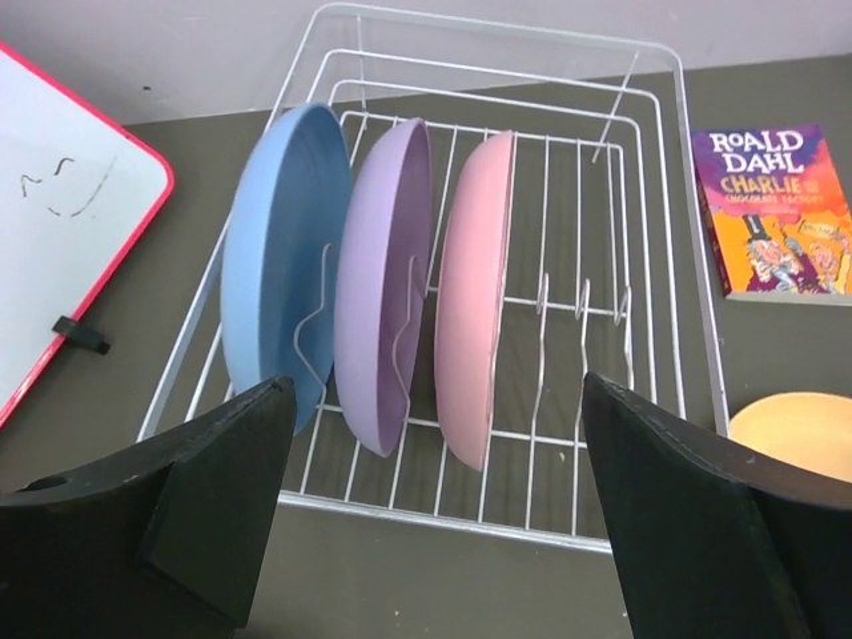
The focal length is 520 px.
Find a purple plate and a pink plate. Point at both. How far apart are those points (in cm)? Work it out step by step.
Purple plate: pixel (386, 245), depth ≈ 23.2 cm
Pink plate: pixel (477, 226), depth ≈ 23.1 cm
Difference in the image plane ≈ 4.1 cm
Depth difference = 23.2 - 23.1 = 0.1 cm
Straight-line distance = √(difference in the image plane² + depth difference²) = √(4.1² + 0.1²) = 4.1 cm
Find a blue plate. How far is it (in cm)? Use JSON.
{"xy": [302, 213], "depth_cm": 32.6}
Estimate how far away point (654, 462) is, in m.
0.098
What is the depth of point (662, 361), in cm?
42.1
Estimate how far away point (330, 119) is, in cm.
31.4
